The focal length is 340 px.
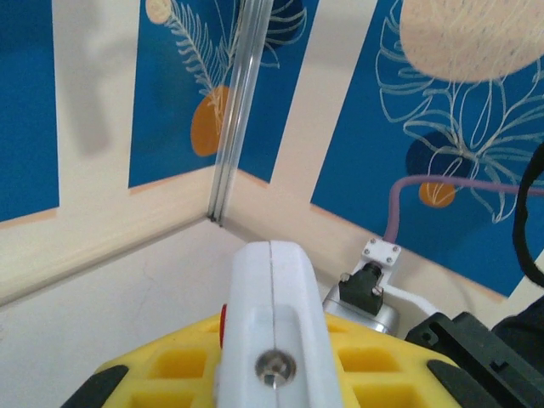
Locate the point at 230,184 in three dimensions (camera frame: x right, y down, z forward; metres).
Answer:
(-0.105, -0.049, 0.847)

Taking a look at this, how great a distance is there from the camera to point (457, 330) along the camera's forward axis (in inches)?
4.63

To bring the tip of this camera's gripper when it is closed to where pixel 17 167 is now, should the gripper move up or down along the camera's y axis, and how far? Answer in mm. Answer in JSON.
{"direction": "up", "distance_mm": 82}

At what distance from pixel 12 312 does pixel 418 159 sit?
70.0cm

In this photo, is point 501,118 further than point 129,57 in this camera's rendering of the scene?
Yes

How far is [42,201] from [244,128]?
1.445 ft

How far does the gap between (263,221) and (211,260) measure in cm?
19.3

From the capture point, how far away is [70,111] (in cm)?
46.3

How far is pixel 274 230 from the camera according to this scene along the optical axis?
82.2cm

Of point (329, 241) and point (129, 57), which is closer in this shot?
point (129, 57)

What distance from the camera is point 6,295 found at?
0.495m

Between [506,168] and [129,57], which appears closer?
[129,57]

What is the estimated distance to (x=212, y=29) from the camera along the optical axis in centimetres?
62.4

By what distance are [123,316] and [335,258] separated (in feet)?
1.471

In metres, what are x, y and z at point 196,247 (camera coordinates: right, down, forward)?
(-0.161, 0.094, 0.713)

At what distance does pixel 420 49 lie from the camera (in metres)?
0.572

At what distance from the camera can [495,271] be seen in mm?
600

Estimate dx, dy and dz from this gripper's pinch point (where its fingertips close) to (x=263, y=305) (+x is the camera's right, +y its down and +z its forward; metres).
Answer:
(-0.003, -0.017, -0.034)

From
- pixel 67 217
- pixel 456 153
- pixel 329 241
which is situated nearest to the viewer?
pixel 67 217

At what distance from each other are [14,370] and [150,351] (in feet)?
1.565

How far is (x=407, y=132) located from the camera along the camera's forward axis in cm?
61.6

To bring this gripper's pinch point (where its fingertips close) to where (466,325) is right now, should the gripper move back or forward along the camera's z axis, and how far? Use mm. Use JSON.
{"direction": "forward", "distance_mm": 34}

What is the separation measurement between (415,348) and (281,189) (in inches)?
28.26

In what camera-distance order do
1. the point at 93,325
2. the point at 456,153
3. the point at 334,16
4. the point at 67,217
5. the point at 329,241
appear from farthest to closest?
1. the point at 329,241
2. the point at 334,16
3. the point at 456,153
4. the point at 67,217
5. the point at 93,325

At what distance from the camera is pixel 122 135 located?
1.814 ft

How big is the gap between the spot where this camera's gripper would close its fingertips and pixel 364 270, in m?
0.115

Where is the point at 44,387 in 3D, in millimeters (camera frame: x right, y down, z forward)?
(-274, 221, 397)
